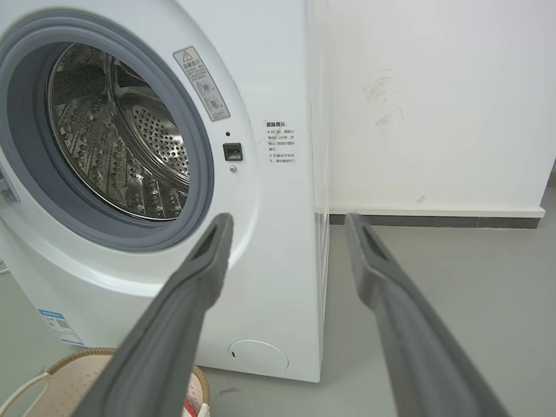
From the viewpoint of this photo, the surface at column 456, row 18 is 690 millimeters away.
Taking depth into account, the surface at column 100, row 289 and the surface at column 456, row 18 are 1013 millimeters apart.
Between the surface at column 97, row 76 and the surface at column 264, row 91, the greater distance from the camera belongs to the surface at column 97, row 76.
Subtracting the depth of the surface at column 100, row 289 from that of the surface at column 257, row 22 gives -257 millimeters.
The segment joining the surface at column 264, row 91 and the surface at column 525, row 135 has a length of 884 millimeters.
